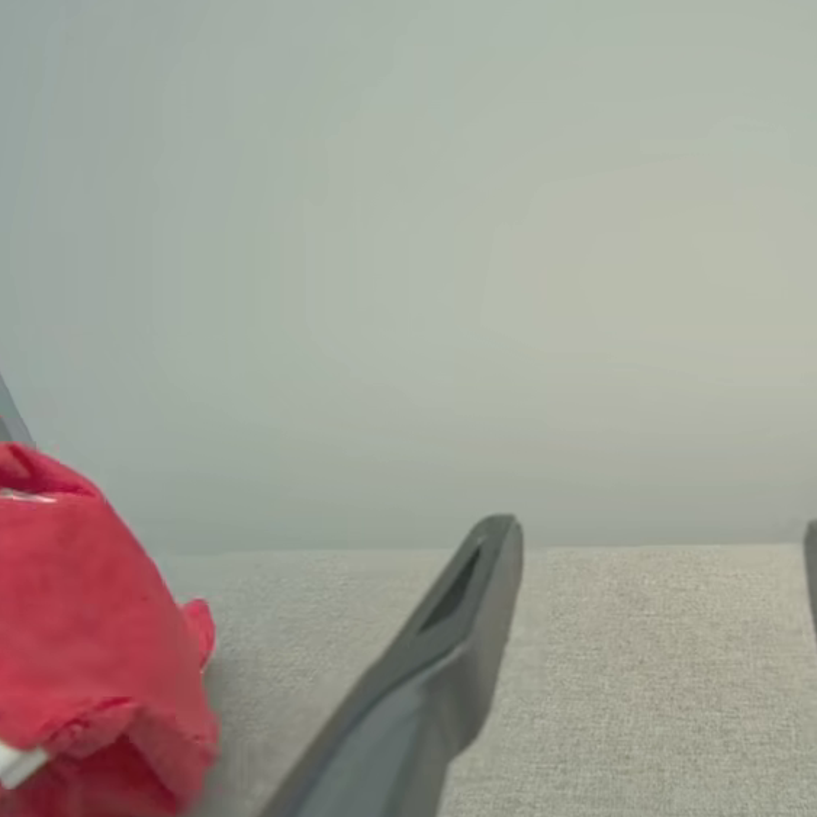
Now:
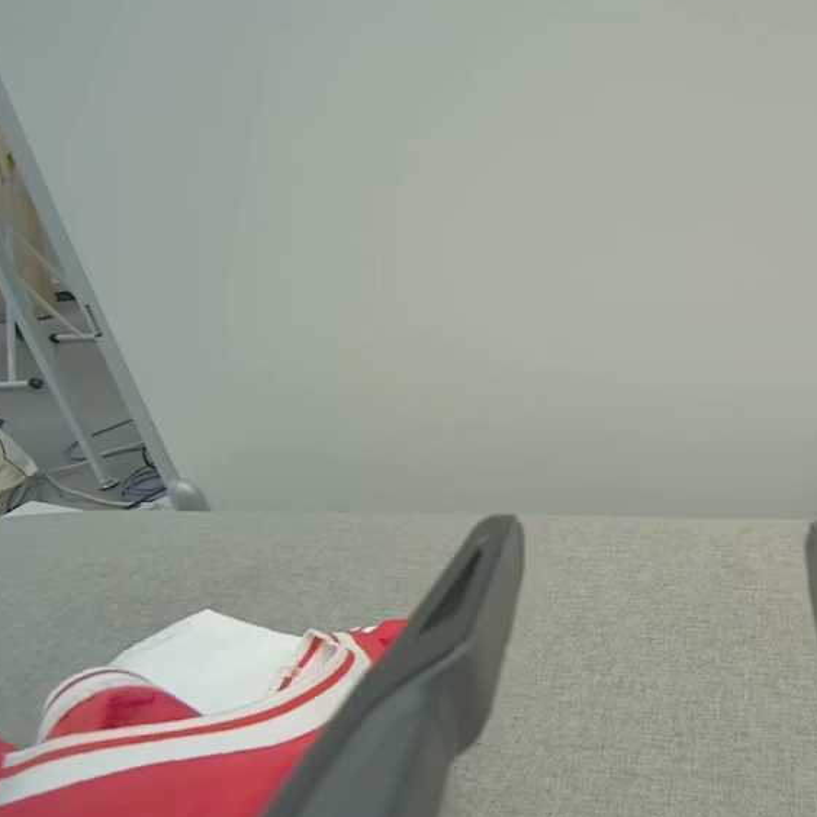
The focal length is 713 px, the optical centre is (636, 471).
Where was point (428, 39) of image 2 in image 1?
[323, 78]
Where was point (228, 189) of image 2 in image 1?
[118, 222]
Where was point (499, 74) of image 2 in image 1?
[395, 113]
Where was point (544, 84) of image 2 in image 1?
[441, 124]
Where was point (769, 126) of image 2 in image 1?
[660, 167]
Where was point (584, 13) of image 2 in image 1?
[477, 56]
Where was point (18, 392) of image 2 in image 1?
out of view
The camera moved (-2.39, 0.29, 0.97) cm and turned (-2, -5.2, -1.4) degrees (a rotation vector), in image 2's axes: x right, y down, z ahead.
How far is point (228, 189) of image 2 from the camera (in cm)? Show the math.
Same point in image 1: (118, 222)
Lens distortion: too large to triangulate
Depth by eye ≈ 62.8 cm
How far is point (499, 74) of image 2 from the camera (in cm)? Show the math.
Same point in image 1: (395, 113)
Lens distortion: small
With the camera's turn undone = (395, 113) rotated by (2, 5.2, 1.4) degrees = (470, 86)
Parallax in x = 470 - 499 = -29 px
Pixels from centre = 470 - 636 = -166 px
Depth = (focal length × move right - pixels from centre × move ahead) / parallax = (713 × (-2.39) - (-166) × 0.97) / (-29) = (-1704.07 - (-161.02)) / (-29) = -1543.05 / (-29) = 53.2 cm
